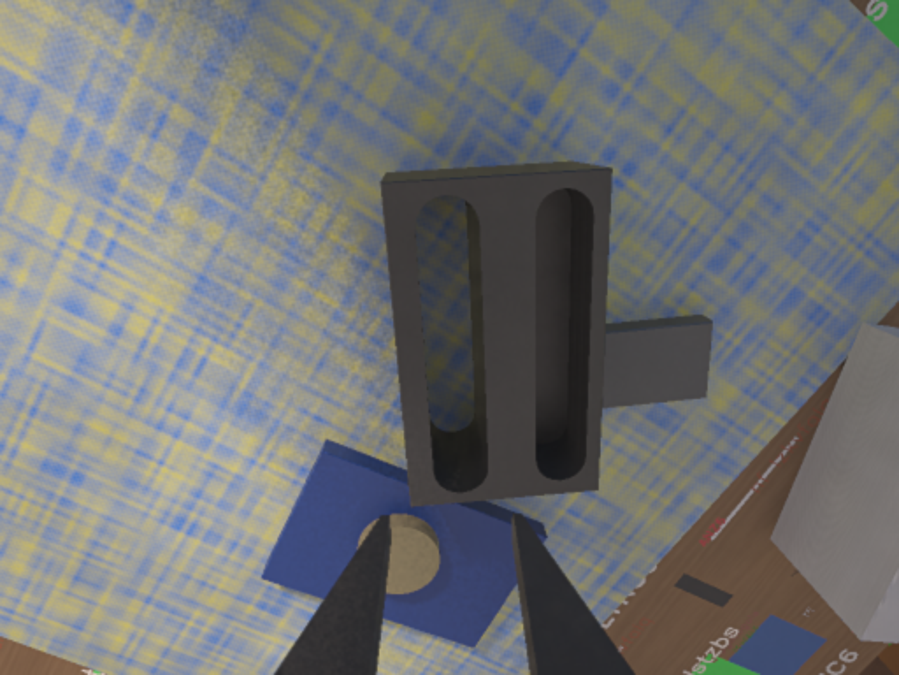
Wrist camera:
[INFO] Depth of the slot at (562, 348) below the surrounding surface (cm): 2.9 centimetres
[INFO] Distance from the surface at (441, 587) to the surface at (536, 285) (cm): 16.8 centimetres
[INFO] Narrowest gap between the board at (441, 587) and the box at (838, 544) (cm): 12.8 centimetres
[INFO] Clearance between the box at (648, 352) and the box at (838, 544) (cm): 7.0 centimetres
